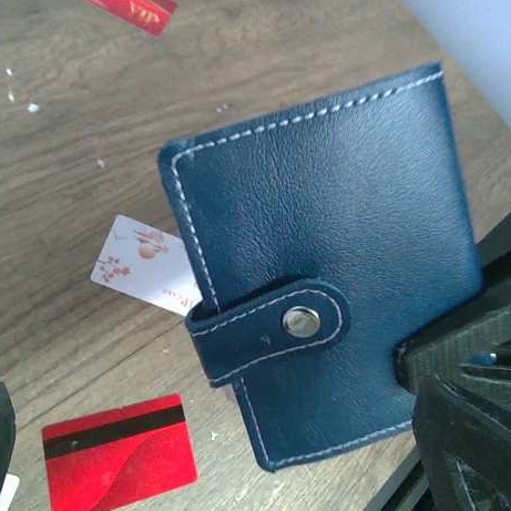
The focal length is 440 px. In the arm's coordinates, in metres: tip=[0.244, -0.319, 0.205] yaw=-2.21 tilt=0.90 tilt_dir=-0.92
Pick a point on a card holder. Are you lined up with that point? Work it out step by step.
Card holder: pixel (322, 211)
Spot straight below the gripper: (112, 429)
Gap right in the image: about 0.025 m
Gap up in the image: about 0.046 m
Image right, in the arm's axes = (cos(yaw), sin(yaw)) = (cos(-2.21), sin(-2.21)) = (-0.597, -0.803)
Image up, in the arm's axes = (-sin(yaw), cos(yaw)) = (0.803, -0.597)
Move = gap right * image right + gap up * image up = 0.025 * (-0.597, -0.803) + 0.046 * (0.803, -0.597) = (0.022, -0.048) m
New position = tip + move = (0.244, -0.319) + (0.022, -0.048) = (0.266, -0.367) m
Length of the move = sqrt(0.022^2 + (-0.048)^2) = 0.053 m
Lined up (within 0.02 m)? 0.053 >= 0.02, so no
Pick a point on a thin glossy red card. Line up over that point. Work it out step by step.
Thin glossy red card: pixel (110, 460)
Spot straight below the gripper: (112, 429)
Gap right in the image: about 0.000 m
Gap up in the image: about -0.017 m
Image right, in the arm's axes = (cos(yaw), sin(yaw)) = (cos(-2.21), sin(-2.21)) = (-0.597, -0.803)
Image up, in the arm's axes = (-sin(yaw), cos(yaw)) = (0.803, -0.597)
Move = gap right * image right + gap up * image up = 0.000 * (-0.597, -0.803) + (-0.017) * (0.803, -0.597) = (-0.014, 0.010) m
New position = tip + move = (0.244, -0.319) + (-0.014, 0.010) = (0.230, -0.309) m
Length of the move = sqrt((-0.014)^2 + 0.010^2) = 0.017 m
Lined up before the move (within 0.02 m)? 0.017 < 0.02, so yes
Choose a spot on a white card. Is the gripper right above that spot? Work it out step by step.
White card: pixel (144, 264)
Spot straight below the gripper: (112, 429)
Gap right in the image: about 0.014 m
Gap up in the image: about 0.109 m
Image right, in the arm's axes = (cos(yaw), sin(yaw)) = (cos(-2.21), sin(-2.21)) = (-0.597, -0.803)
Image up, in the arm's axes = (-sin(yaw), cos(yaw)) = (0.803, -0.597)
Move = gap right * image right + gap up * image up = 0.014 * (-0.597, -0.803) + 0.109 * (0.803, -0.597) = (0.079, -0.076) m
New position = tip + move = (0.244, -0.319) + (0.079, -0.076) = (0.323, -0.395) m
Length of the move = sqrt(0.079^2 + (-0.076)^2) = 0.110 m
Lined up (within 0.02 m)? 0.110 >= 0.02, so no
